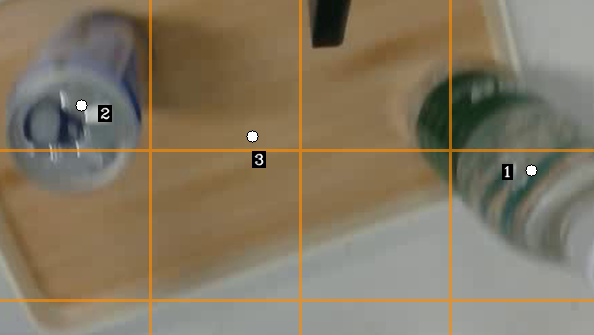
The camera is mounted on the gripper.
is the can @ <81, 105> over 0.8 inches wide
Yes.
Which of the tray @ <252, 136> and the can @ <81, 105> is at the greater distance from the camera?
tray
